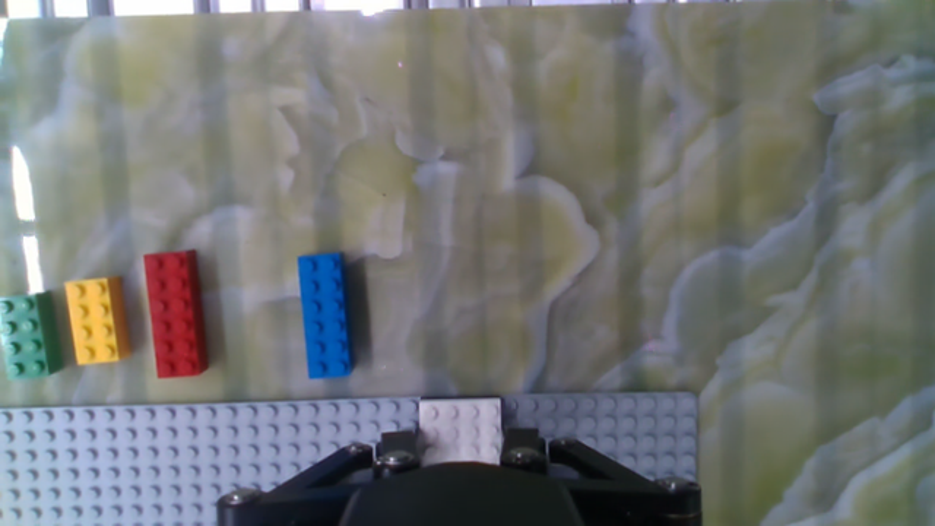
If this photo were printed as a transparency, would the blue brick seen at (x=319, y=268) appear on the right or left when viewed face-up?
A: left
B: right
A

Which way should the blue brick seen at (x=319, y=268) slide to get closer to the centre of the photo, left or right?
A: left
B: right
B

